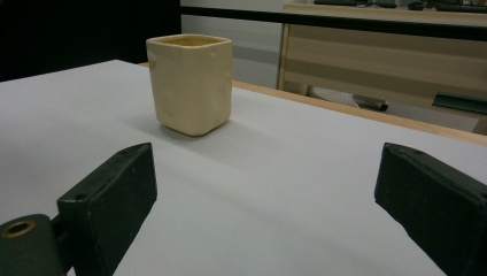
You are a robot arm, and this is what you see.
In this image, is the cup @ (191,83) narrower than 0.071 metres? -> no
